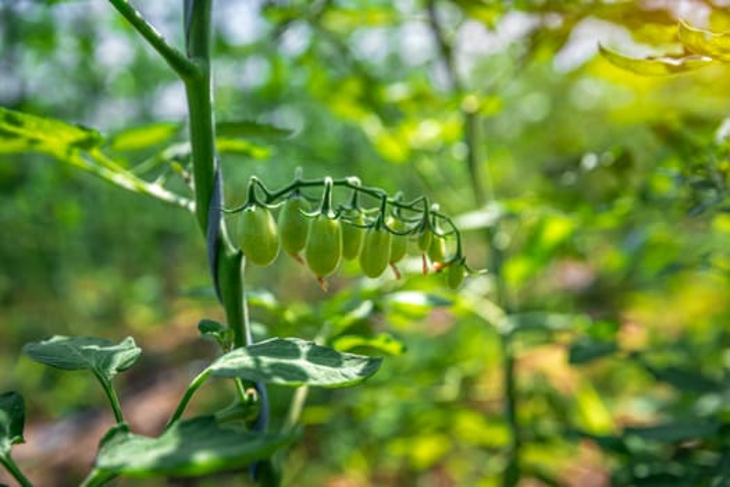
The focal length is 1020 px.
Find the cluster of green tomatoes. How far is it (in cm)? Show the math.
Location: (346, 230)
Edges: (230, 210), (460, 244)
Span in pixels = √((460 − 230)² + (244 − 210)²) = 232 px
True span ≈ 12.1 cm
Distance from the camera = focal length × true span / span in pixels = 1020 × 12.1 / 232 = 53.2 cm
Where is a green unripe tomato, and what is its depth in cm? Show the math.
Location: (323, 245)
Edges: (321, 277), (326, 216)
Span in pixels = √((326 − 321)² + (277 − 216)²) = 61 px
True span ≈ 3.1 cm
Distance from the camera = focal length × true span / span in pixels = 1020 × 3.1 / 61 = 51.8 cm
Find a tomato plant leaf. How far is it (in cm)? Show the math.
Location: (185, 450)
Edges: (96, 457), (295, 438)
Span in pixels = √((295 − 96)² + (457 − 438)²) = 200 px
True span ≈ 8.0 cm
Distance from the camera = focal length × true span / span in pixels = 1020 × 8.0 / 200 = 40.8 cm
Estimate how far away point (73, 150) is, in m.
0.60
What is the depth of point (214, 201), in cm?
53.5
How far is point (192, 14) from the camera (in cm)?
54.1
